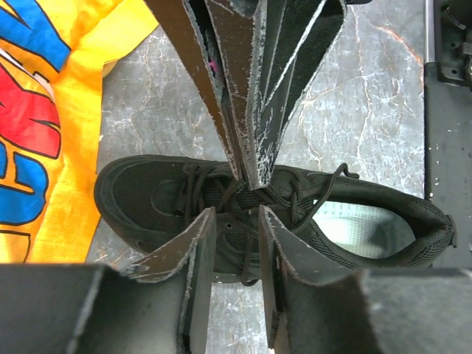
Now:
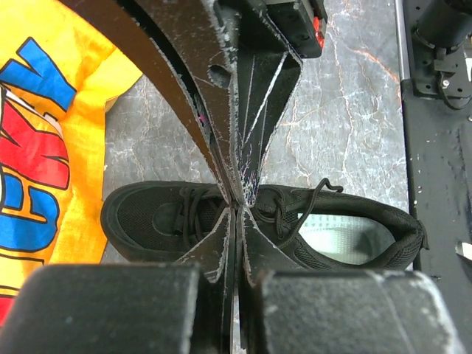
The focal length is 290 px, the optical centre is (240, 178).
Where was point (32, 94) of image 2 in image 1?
[20, 49]
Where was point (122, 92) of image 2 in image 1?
[122, 56]
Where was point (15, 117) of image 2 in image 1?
[0, 73]
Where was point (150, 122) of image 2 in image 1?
[152, 91]
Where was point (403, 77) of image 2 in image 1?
[428, 60]
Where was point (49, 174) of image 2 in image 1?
[38, 140]
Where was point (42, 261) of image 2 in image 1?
[28, 235]
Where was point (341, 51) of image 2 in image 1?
[362, 27]
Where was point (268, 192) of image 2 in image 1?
[283, 173]
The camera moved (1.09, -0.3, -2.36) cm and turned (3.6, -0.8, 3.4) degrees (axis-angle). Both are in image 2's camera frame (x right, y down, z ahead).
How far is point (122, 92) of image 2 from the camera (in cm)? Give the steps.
Match in image 1: (122, 56)
Lens distortion: small
Without the rotation = (122, 56) rotated by (-3.6, 0.8, -3.4) degrees = (123, 84)
Disparity in y = 84 − 92 = -8 px, too small to triangulate
Estimated depth ≈ 35.8 cm
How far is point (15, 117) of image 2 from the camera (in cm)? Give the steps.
Match in image 1: (0, 73)
Lens distortion: small
Without the rotation = (0, 73) rotated by (-3.6, 0.8, -3.4) degrees = (6, 108)
Disparity in x = 6 − 15 = -9 px, too small to triangulate
Estimated depth ≈ 24.5 cm
